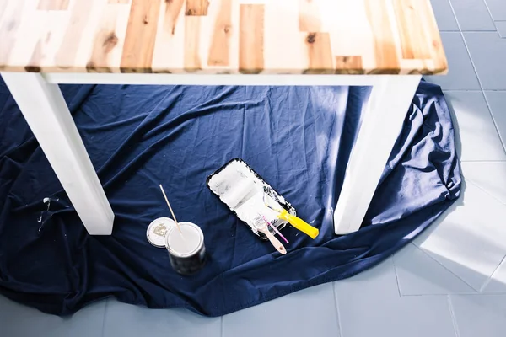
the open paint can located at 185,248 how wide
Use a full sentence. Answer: The estimated width of the open paint can located at 185,248 is 10.6 cm.
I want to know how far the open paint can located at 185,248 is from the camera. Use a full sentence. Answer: Along the camera's viewing axis, the open paint can located at 185,248 is 236.1 cm out.
